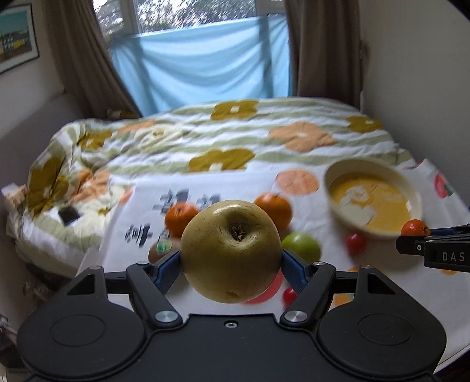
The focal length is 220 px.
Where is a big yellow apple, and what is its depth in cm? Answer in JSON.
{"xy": [231, 251], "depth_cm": 11.4}
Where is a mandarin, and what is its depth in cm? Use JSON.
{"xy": [414, 228], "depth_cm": 15.8}
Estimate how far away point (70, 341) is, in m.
0.040
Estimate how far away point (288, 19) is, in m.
1.013
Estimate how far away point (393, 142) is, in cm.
74.2
